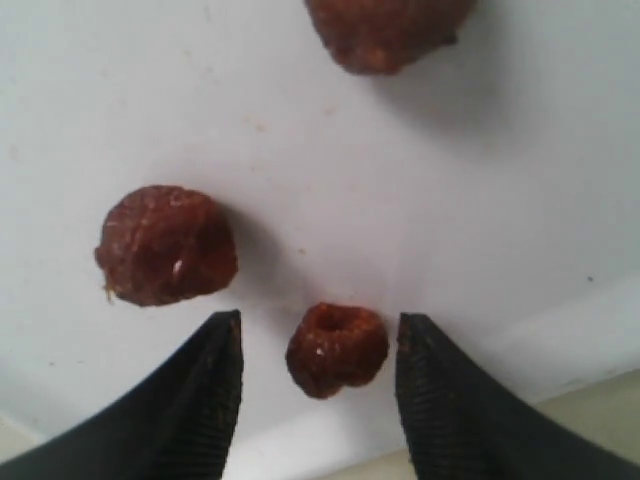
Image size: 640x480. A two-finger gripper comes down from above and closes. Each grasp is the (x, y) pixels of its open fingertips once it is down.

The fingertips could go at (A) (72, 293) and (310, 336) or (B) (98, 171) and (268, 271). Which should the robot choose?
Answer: B

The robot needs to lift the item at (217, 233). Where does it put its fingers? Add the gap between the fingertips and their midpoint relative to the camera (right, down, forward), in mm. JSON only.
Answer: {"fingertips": [[74, 165], [283, 281]], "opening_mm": 53, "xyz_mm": [-30, 2, 112]}

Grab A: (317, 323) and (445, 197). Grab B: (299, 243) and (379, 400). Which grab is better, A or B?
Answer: B

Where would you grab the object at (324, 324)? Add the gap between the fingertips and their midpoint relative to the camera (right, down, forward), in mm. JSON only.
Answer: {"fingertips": [[261, 333], [422, 320]], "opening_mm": 42, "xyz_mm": [5, 28, 126]}

